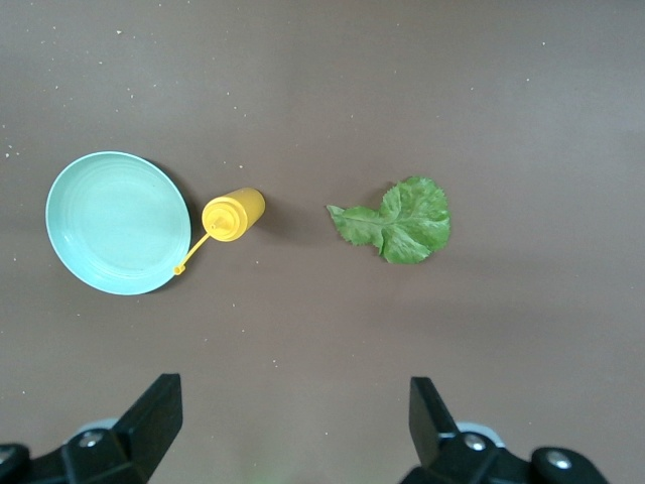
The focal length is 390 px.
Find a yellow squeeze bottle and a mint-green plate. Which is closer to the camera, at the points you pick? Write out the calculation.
Yellow squeeze bottle: pixel (229, 214), depth ≈ 39.5 cm
Mint-green plate: pixel (117, 219), depth ≈ 54.5 cm
Compare the depths: 39.5 < 54.5
Answer: yellow squeeze bottle
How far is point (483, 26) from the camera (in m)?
0.49
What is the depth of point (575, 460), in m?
0.09
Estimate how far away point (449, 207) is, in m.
0.54
